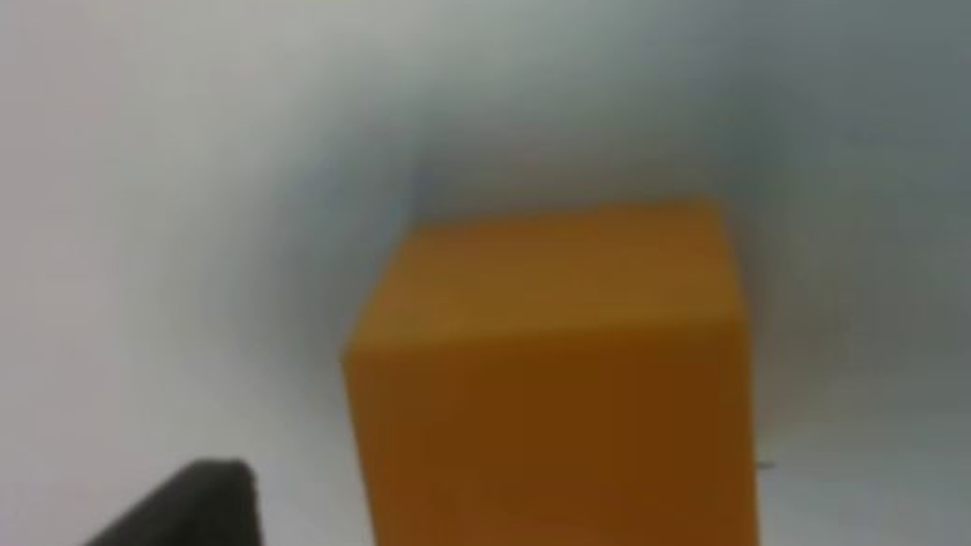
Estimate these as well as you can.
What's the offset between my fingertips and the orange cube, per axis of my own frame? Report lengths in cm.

1 cm to the left, 1 cm up, 0 cm forward.

